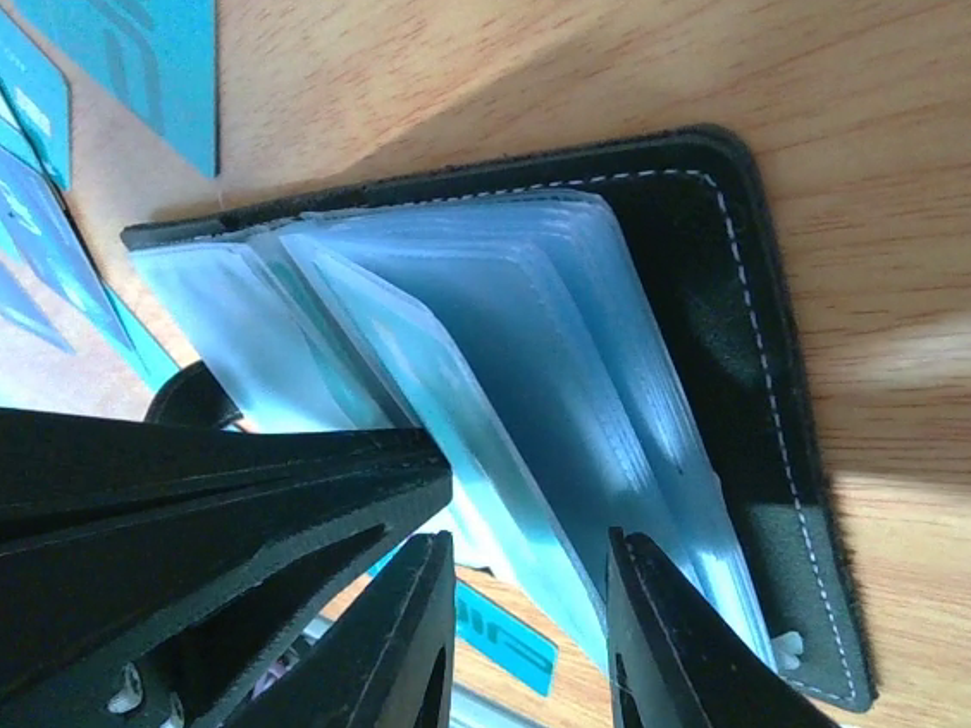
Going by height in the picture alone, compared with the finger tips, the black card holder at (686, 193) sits higher.
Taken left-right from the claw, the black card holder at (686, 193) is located 1.6 cm right.
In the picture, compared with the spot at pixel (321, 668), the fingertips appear higher.
